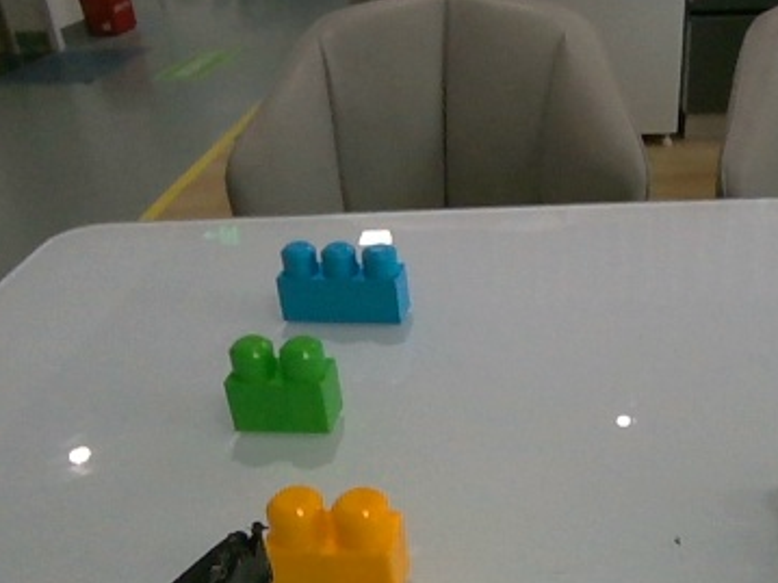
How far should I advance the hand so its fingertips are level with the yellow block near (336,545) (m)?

~0.23 metres

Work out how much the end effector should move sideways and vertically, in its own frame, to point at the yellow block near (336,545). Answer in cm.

9 centimetres to the left / 22 centimetres down

